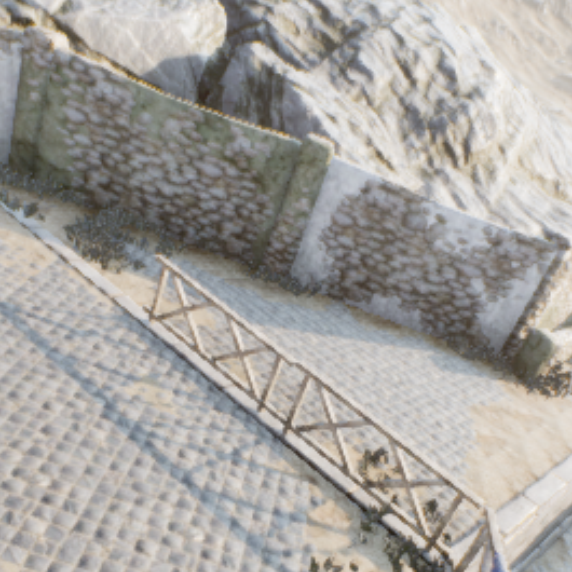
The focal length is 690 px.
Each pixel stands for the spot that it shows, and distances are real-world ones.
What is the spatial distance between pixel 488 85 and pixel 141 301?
57.2 feet

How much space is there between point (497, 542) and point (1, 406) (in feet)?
22.1

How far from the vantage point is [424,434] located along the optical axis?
12.4 metres

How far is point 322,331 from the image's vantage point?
1511 cm

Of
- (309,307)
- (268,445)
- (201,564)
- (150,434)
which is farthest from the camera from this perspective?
(309,307)

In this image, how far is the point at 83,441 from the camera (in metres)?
9.08

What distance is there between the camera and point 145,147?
16.5 metres

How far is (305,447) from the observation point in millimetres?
10628

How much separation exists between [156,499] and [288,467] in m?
2.33

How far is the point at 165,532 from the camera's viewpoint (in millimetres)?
8011

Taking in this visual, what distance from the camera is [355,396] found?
12.9m

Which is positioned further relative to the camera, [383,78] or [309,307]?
[383,78]

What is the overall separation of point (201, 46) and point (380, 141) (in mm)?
5477

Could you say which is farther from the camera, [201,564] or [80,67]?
[80,67]

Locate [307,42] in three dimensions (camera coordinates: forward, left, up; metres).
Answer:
(23.50, -0.66, 7.30)

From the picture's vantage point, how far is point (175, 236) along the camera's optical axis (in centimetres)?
1705

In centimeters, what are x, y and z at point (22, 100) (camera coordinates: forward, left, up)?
(1645, 586, 393)

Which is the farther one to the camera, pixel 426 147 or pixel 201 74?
pixel 426 147

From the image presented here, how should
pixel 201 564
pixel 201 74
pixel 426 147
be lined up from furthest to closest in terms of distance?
pixel 426 147, pixel 201 74, pixel 201 564

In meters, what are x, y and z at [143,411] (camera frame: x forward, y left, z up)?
(10.19, 2.14, -1.92)

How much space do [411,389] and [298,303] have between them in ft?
11.6

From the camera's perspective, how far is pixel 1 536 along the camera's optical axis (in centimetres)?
715

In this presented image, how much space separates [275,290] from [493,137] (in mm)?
11414
